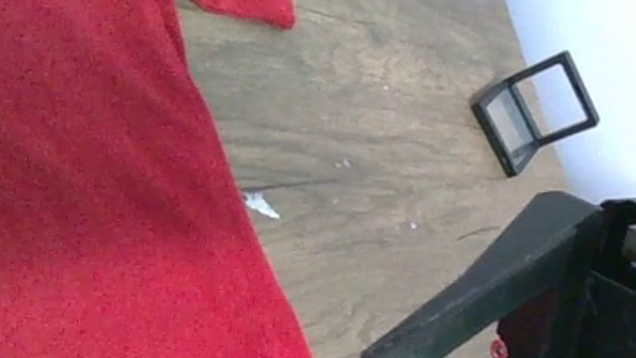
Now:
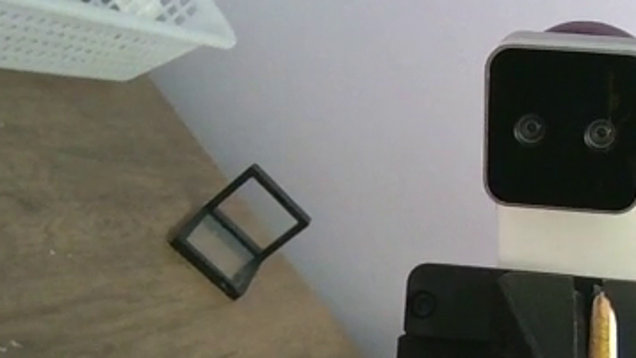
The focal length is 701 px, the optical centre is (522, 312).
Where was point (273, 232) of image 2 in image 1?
[556, 122]
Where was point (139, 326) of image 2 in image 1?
[434, 178]
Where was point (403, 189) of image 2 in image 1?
out of view
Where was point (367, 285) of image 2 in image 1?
hidden
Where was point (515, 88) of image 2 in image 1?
moved
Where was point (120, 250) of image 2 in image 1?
[433, 101]
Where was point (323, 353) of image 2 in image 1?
hidden
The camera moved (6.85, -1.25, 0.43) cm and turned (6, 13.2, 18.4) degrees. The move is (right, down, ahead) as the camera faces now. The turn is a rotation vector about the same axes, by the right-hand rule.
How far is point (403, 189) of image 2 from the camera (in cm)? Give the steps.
In image 1: out of view, so can't triangulate
Estimated depth ≈ 74.6 cm
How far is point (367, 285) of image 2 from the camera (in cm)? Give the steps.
In image 1: hidden, so can't triangulate
Estimated depth ≈ 76.9 cm
